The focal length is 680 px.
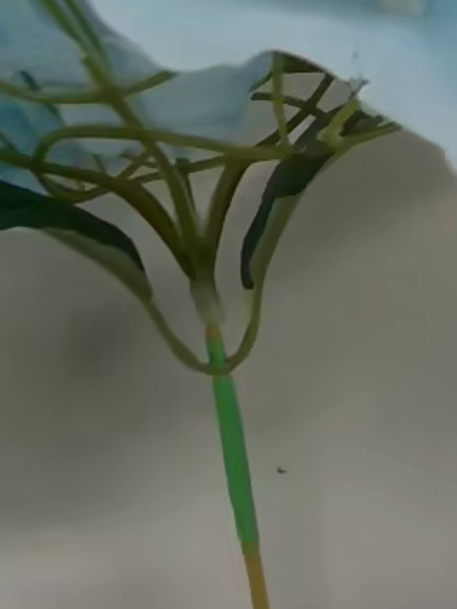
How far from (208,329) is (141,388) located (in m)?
0.022

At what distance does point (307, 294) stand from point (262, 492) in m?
0.049

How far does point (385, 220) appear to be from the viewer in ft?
0.587

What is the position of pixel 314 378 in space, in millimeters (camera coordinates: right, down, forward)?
(21, 18, 173)

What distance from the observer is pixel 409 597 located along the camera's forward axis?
17.0 cm

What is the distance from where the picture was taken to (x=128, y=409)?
6.66 inches

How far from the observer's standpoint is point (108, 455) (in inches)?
6.60

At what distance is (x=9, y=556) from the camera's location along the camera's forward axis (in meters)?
0.164

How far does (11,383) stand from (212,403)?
0.049 m

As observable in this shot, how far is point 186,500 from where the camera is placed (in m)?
0.168

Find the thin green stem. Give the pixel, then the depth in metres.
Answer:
(236, 469), 0.170 metres

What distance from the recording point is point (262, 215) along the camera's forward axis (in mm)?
175

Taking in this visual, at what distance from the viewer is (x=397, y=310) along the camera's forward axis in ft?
0.580

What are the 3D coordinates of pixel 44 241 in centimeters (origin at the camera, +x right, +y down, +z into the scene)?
(-4.7, -1.6, 17.1)

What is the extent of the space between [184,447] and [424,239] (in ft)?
0.267
